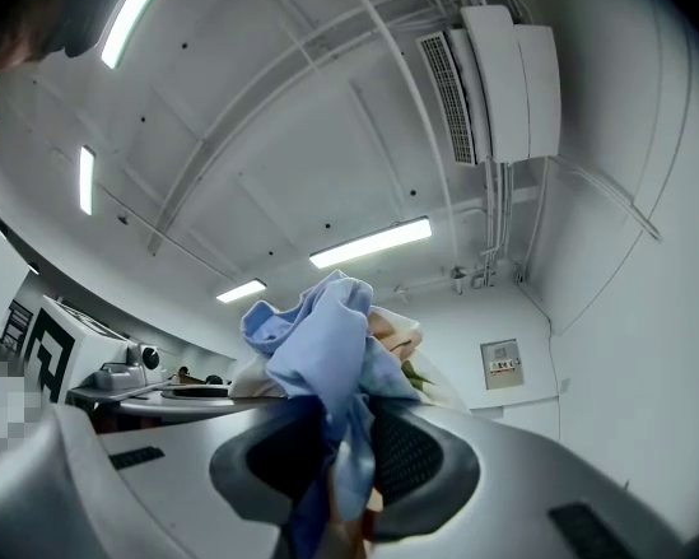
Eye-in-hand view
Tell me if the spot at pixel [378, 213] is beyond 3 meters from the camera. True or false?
False.
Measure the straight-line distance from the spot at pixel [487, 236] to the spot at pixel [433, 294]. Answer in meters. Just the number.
1.13
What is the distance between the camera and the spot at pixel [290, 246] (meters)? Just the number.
2.69
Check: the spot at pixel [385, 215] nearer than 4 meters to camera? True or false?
True.
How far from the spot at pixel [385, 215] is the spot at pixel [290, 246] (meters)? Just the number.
1.37
